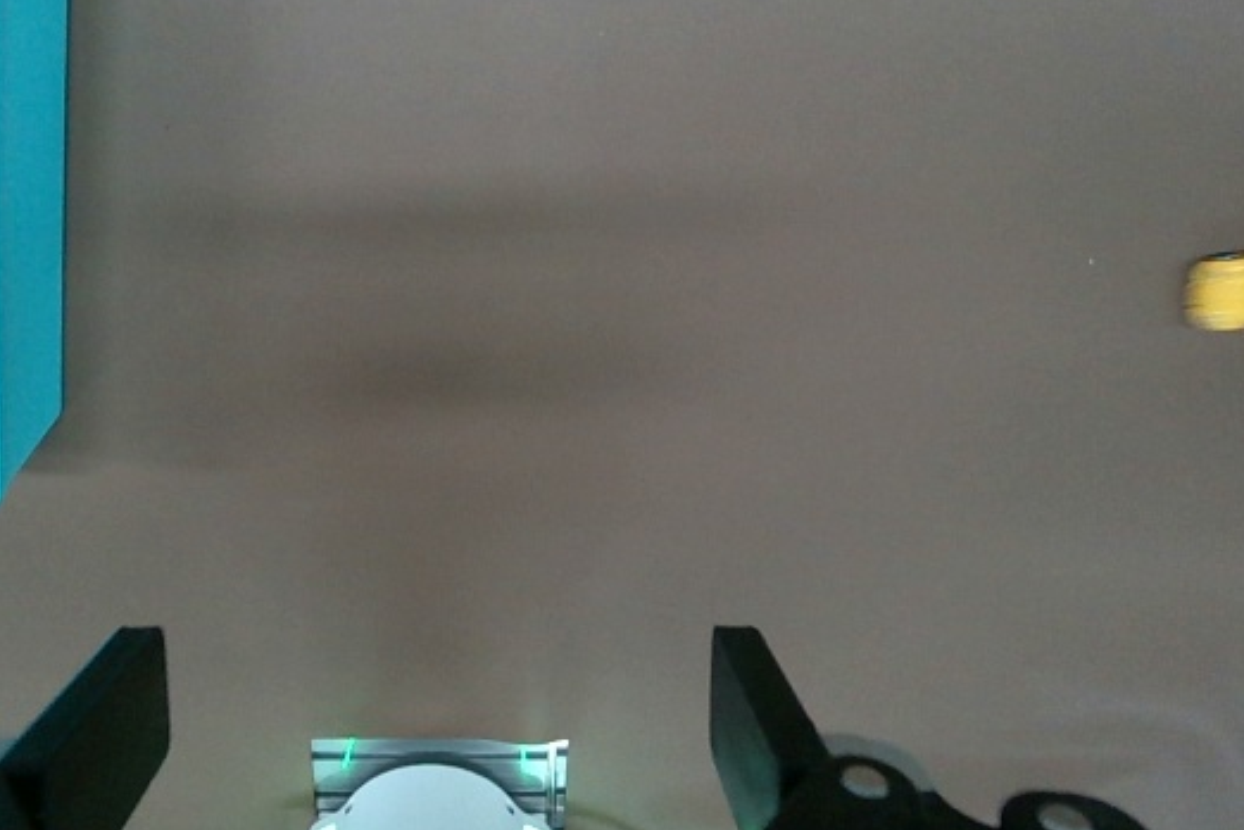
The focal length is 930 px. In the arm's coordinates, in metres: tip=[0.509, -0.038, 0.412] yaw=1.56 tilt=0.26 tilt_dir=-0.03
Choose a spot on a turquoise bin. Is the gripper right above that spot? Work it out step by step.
Turquoise bin: at (22, 186)
Where the gripper would land: (484, 161)
Offset right in the picture: about -0.248 m
Offset up in the picture: about 0.006 m (measured in the arm's xy plane; from this camera angle, the point appears below the landing spot)
Picture right, in the arm's axes = (cos(yaw), sin(yaw)) = (cos(1.56), sin(1.56)) = (0.011, 1.000)
Picture up, in the arm's axes = (-sin(yaw), cos(yaw)) = (-1.000, 0.011)
Move = offset right * picture right + offset up * picture up = -0.248 * (0.011, 1.000) + 0.006 * (-1.000, 0.011) = (-0.009, -0.248) m
Target = tip + move = (0.509, -0.038) + (-0.009, -0.248) = (0.500, -0.286) m
Length of the move = sqrt((-0.009)^2 + (-0.248)^2) = 0.248 m
Lined up (within 0.02 m)? 0.248 >= 0.02, so no
